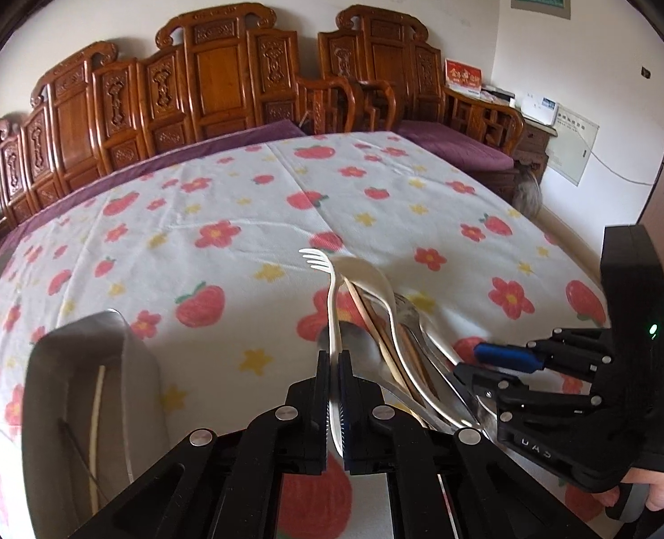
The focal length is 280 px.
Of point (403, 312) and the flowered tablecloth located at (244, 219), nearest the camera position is point (403, 312).
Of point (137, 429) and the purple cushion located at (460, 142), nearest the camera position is point (137, 429).
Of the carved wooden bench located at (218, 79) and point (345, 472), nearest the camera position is point (345, 472).
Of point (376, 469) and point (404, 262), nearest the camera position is point (376, 469).
